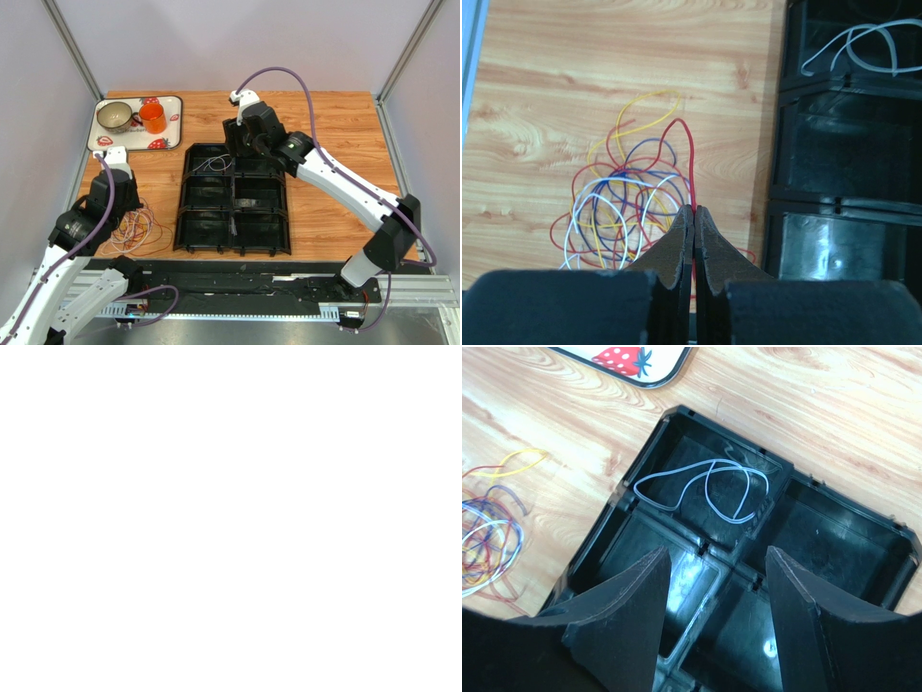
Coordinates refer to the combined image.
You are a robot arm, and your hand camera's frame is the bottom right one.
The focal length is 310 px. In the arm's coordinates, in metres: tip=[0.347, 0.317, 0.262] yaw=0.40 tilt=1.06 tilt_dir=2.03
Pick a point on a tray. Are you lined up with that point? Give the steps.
Tray: at (912, 545)
Going straight down, the gripper lands at: (733, 563)
Error right in the image ≈ 0.177 m
Error up in the image ≈ 0.018 m
Image right, in the arm's axes = (cos(yaw), sin(yaw)) = (cos(0.40), sin(0.40)) = (0.921, 0.389)
Image up, in the arm's axes = (-sin(yaw), cos(yaw)) = (-0.389, 0.921)
Move = error right * image right + error up * image up = 0.177 * (0.921, 0.389) + 0.018 * (-0.389, 0.921) = (0.156, 0.085) m
Goal = tip + move = (0.347, 0.317) + (0.156, 0.085) = (0.503, 0.402) m
Distance to move = sqrt(0.156^2 + 0.085^2) = 0.178 m
Lined up (within 0.02 m)? 0.178 >= 0.02, so no
